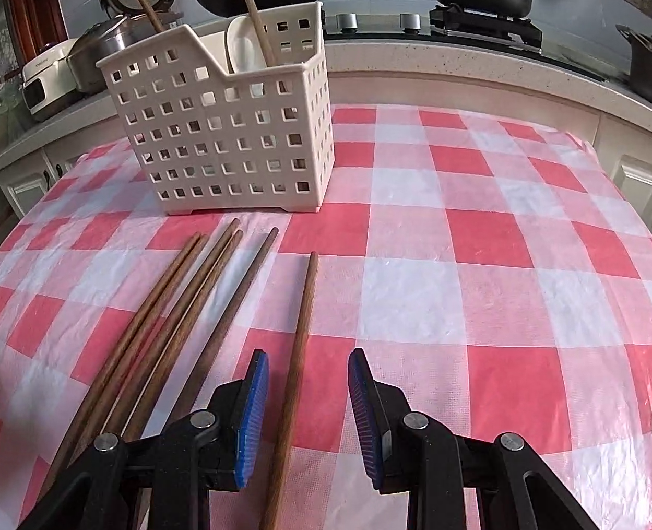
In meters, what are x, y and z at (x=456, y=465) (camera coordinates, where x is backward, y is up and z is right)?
(-0.057, -0.044, 0.030)

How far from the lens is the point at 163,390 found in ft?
0.466

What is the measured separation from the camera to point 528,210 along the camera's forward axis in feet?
0.726

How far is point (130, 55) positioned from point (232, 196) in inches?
5.24

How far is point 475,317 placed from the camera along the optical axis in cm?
15.9

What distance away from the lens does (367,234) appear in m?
0.214

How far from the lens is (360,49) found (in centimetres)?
34.3

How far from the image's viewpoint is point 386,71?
1.208 ft

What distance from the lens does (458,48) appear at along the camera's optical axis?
0.319 metres

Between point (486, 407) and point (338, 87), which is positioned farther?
point (338, 87)

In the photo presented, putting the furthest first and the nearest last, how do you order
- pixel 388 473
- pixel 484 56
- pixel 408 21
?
1. pixel 408 21
2. pixel 484 56
3. pixel 388 473

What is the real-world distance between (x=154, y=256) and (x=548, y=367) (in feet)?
0.876

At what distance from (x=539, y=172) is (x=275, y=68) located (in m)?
0.267

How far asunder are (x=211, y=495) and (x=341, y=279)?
13.3 centimetres

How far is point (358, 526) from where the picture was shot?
0.094m

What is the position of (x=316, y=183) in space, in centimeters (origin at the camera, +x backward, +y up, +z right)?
(-21.5, 5.5, -0.6)

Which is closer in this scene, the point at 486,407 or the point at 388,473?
the point at 388,473

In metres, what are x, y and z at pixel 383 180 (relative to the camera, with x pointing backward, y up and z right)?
(-0.261, 0.070, 0.048)

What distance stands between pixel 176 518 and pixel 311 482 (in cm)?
8.3

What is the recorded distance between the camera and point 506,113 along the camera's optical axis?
1.223 feet

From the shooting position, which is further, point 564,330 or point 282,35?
point 282,35

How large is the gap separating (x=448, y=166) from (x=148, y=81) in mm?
255

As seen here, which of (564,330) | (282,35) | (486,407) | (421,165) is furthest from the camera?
(421,165)
